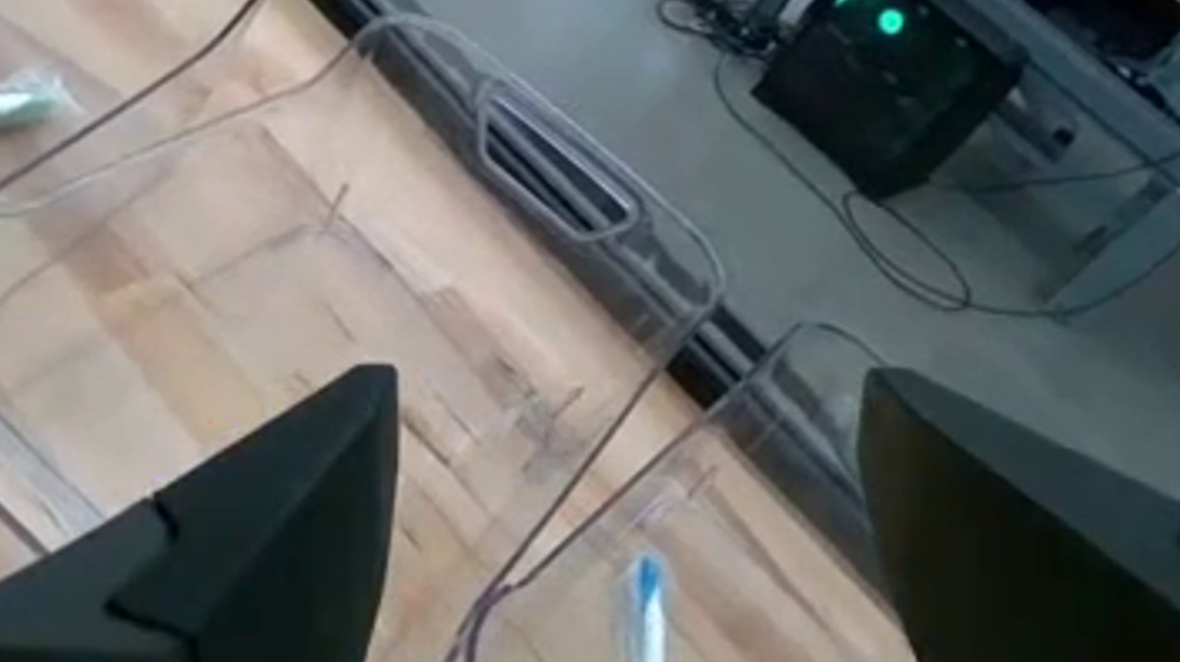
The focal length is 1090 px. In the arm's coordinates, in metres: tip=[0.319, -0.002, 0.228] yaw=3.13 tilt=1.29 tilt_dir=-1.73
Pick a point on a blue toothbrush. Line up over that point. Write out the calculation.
Blue toothbrush: at (636, 636)
Spot straight below the gripper: below the image
Error right in the image ~ 0.159 m
Error up in the image ~ 0.149 m
Image right, in the arm's axes = (cos(yaw), sin(yaw)) = (cos(3.13), sin(3.13)) = (-1.000, 0.012)
Image up, in the arm's axes = (-sin(yaw), cos(yaw)) = (-0.012, -1.000)
Move = error right * image right + error up * image up = 0.159 * (-1.000, 0.012) + 0.149 * (-0.012, -1.000) = (-0.161, -0.147) m
Goal = tip + move = (0.319, -0.002) + (-0.161, -0.147) = (0.158, -0.149) m
Distance to move = sqrt((-0.161)**2 + (-0.147)**2) = 0.218 m
Already lined up (within 0.02 m)? 0.218 >= 0.02, so no
